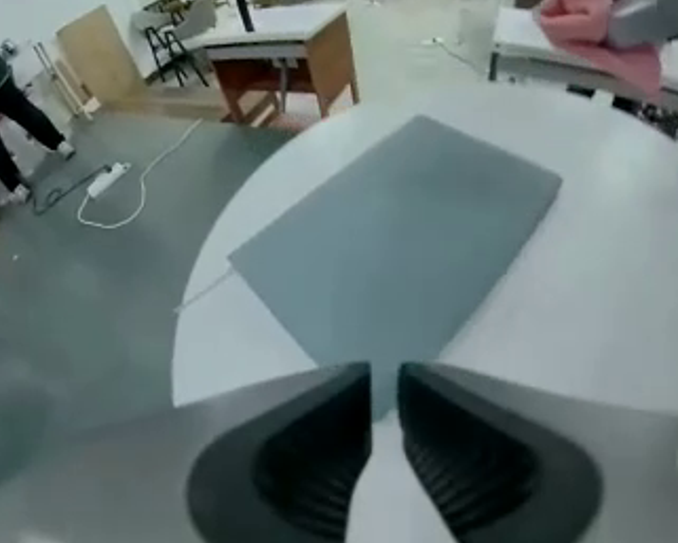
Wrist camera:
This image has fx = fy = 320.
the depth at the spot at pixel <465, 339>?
Estimated at 191 mm.
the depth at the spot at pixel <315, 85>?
Estimated at 1207 mm.
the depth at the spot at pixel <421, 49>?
Estimated at 2379 mm.
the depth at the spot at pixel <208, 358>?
Estimated at 220 mm.
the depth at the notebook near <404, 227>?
Estimated at 228 mm.
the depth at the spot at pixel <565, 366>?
Estimated at 168 mm.
